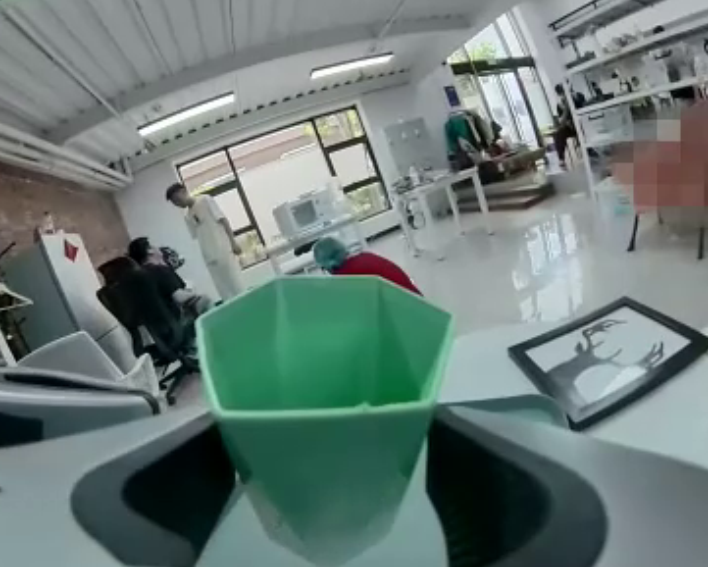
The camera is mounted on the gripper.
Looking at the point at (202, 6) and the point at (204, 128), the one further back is the point at (204, 128).
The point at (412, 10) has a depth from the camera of 2.7 meters.
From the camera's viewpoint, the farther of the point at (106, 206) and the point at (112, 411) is the point at (106, 206).
